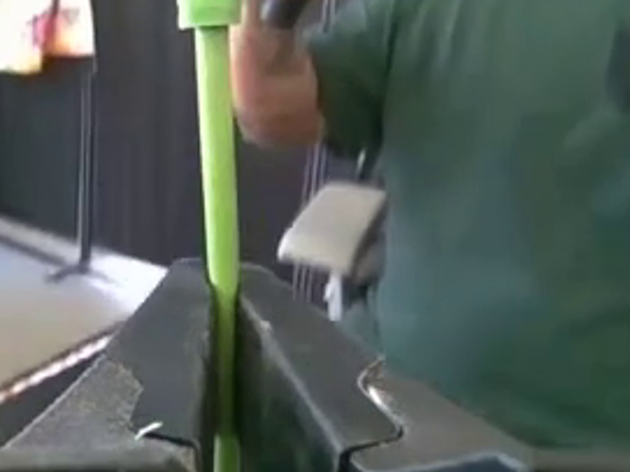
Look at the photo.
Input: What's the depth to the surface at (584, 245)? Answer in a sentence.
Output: In camera coordinates, the surface at (584, 245) has a depth of 0.696 meters.
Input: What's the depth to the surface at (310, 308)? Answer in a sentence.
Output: In camera coordinates, the surface at (310, 308) has a depth of 0.091 meters.
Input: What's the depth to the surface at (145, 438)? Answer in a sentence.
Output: In camera coordinates, the surface at (145, 438) has a depth of 0.060 meters.
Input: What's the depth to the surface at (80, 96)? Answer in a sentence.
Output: In camera coordinates, the surface at (80, 96) has a depth of 2.535 meters.
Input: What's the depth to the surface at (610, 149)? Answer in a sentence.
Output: In camera coordinates, the surface at (610, 149) has a depth of 0.671 meters.
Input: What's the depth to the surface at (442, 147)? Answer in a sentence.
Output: In camera coordinates, the surface at (442, 147) has a depth of 0.753 meters.
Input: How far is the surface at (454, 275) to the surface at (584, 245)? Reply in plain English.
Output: Straight-line distance, the surface at (454, 275) to the surface at (584, 245): 0.121 meters.
